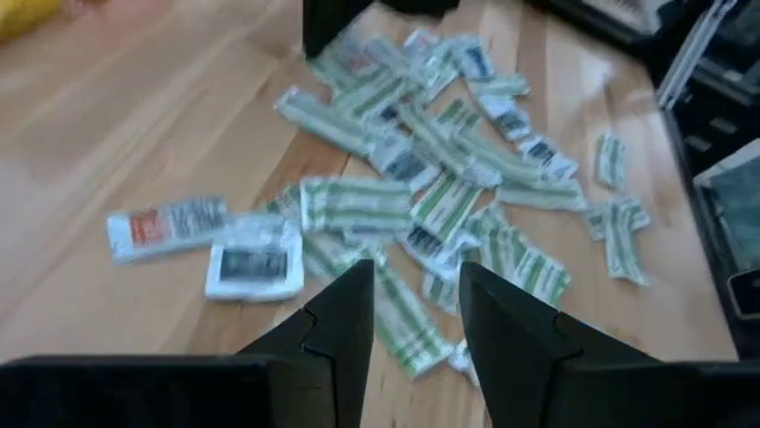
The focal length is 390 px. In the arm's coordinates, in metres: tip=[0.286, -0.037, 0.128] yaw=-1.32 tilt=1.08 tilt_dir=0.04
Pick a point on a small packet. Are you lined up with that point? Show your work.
Small packet: pixel (539, 150)
Spot straight below the gripper: (317, 396)
Offset right in the image ≈ 0.192 m
Offset up in the image ≈ 0.242 m
Image right, in the arm's axes = (cos(yaw), sin(yaw)) = (cos(-1.32), sin(-1.32)) = (0.248, -0.969)
Image up, in the arm's axes = (-sin(yaw), cos(yaw)) = (0.969, 0.248)
Move = offset right · image right + offset up · image up = 0.192 · (0.248, -0.969) + 0.242 · (0.969, 0.248) = (0.282, -0.126) m
Goal = tip + move = (0.286, -0.037) + (0.282, -0.126) = (0.568, -0.163) m
Length of the move = √(0.282² + (-0.126)²) = 0.309 m
Lined up (within 0.02 m)? 0.309 ≥ 0.02, so no
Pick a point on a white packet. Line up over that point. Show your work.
White packet: pixel (254, 274)
Spot straight below the gripper: (317, 396)
Offset right in the image ≈ -0.045 m
Offset up in the image ≈ 0.060 m
Image right, in the arm's axes = (cos(yaw), sin(yaw)) = (cos(-1.32), sin(-1.32)) = (0.248, -0.969)
Image up, in the arm's axes = (-sin(yaw), cos(yaw)) = (0.969, 0.248)
Move = offset right · image right + offset up · image up = -0.045 · (0.248, -0.969) + 0.060 · (0.969, 0.248) = (0.047, 0.058) m
Goal = tip + move = (0.286, -0.037) + (0.047, 0.058) = (0.333, 0.021) m
Length of the move = √(0.047² + 0.058²) = 0.075 m
Lined up to begin with (within 0.02 m)? 0.075 ≥ 0.02, so no
